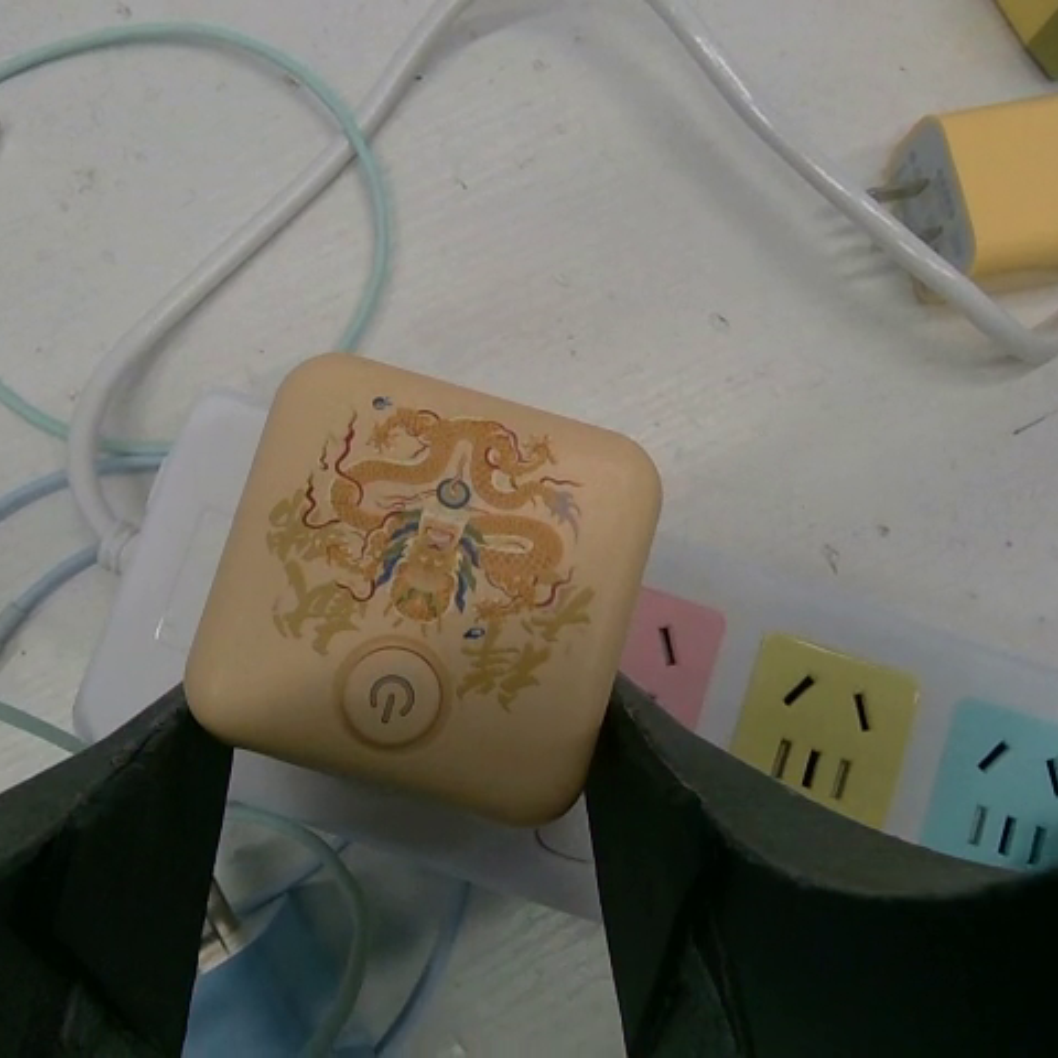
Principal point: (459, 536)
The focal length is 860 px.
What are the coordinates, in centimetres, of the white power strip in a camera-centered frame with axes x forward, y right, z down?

17.0, 10.2, 4.3

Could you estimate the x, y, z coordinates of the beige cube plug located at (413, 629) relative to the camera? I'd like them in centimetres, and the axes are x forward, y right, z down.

11.1, -0.6, 1.2

